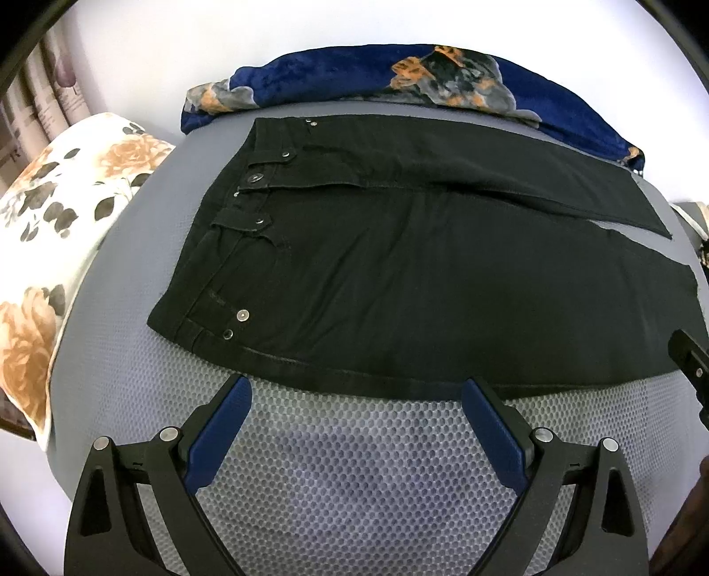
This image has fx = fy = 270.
> Let me know the depth of the grey bed at pixel (355, 465). Answer in centimetres. Use a full sentence. It may not be in the frame, in which case answer not visible.
From the lens, the grey bed at pixel (355, 465) is about 14.9 centimetres away.
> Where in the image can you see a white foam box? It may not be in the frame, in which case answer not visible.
not visible
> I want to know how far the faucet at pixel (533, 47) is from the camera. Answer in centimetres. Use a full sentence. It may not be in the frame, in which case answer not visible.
not visible
